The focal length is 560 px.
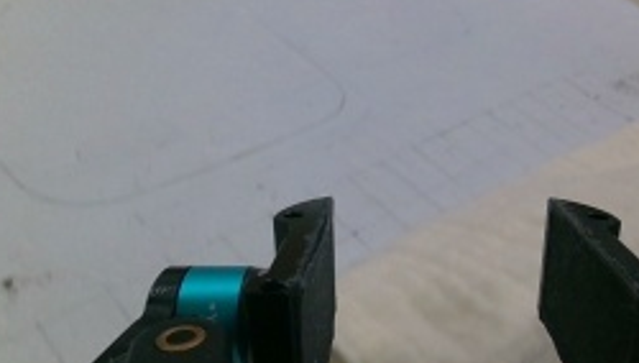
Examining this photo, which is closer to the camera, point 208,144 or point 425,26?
point 208,144

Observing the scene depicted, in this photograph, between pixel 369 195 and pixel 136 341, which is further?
pixel 369 195

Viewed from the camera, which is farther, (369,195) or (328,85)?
(328,85)

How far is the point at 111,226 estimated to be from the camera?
0.627 ft

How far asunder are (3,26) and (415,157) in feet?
0.63

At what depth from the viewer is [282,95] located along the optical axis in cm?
26.3

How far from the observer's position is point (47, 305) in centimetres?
16.6

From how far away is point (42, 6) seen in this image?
0.29 metres

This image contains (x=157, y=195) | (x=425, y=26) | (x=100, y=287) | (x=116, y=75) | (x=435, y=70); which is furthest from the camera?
(x=425, y=26)

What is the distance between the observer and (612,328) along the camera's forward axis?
0.227 feet

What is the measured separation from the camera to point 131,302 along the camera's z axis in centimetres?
17.0

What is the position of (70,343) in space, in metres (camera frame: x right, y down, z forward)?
(-0.068, 0.045, 0.158)

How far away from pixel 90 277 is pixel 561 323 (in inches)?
5.51

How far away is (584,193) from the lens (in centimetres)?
19.0

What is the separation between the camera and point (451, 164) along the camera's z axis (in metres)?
0.24

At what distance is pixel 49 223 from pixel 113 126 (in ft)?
0.18

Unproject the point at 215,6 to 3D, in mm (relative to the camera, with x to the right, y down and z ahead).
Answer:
(-55, -94, 316)

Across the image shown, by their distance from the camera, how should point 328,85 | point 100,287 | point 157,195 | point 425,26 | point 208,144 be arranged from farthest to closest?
point 425,26, point 328,85, point 208,144, point 157,195, point 100,287

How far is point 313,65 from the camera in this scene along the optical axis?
288 millimetres

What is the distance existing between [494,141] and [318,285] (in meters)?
0.20

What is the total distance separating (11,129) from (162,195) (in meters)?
0.06

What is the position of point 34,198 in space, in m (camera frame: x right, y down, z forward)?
(-0.093, 0.006, 0.195)
